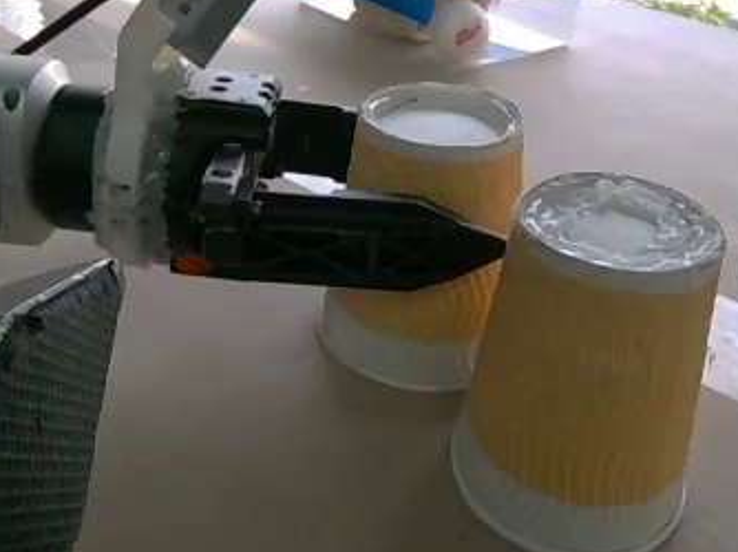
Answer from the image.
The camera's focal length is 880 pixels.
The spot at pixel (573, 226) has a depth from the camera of 9.0 in.
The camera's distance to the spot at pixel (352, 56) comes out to 22.0 in.
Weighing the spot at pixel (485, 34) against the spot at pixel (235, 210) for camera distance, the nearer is the spot at pixel (235, 210).
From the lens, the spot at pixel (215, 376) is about 11.3 in away.
